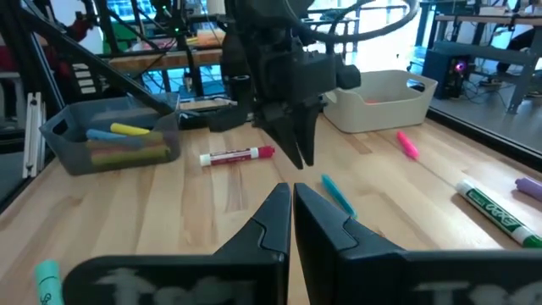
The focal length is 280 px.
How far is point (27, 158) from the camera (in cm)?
44.3
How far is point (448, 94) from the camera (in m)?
3.092
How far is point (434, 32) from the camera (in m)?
3.463
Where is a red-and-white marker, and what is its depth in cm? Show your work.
Pixel: (237, 156)
Opposite edges: (199, 161), (274, 150)
Size in the image = sqrt((274 - 199)^2 + (161 - 150)^2) = 76 px
Real size ≈ 12.0 cm
Depth = focal length * real size / size in the image = 280 * 12.0 / 76 = 44.2 cm
